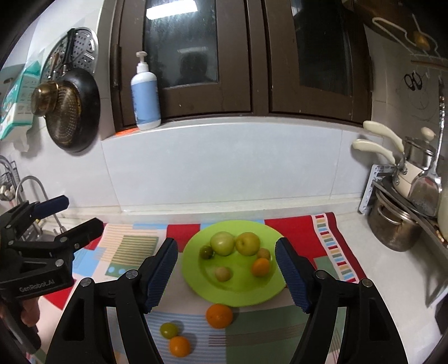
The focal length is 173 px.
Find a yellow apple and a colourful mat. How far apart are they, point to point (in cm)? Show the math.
Yellow apple: at (247, 243), depth ≈ 31.3 cm
Colourful mat: at (331, 252), depth ≈ 31.7 cm
Difference across the image ≈ 19.7 cm
Depth difference = 31.7 - 31.3 = 0.4 cm
Total distance = √(difference across the image² + depth difference²) = √(19.7² + 0.4²) = 19.7 cm
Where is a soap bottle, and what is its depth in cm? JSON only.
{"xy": [146, 95], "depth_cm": 29.3}
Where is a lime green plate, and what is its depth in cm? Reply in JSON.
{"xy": [196, 280], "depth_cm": 27.5}
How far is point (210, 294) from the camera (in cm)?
24.8
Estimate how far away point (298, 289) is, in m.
0.072
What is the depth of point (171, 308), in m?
0.235
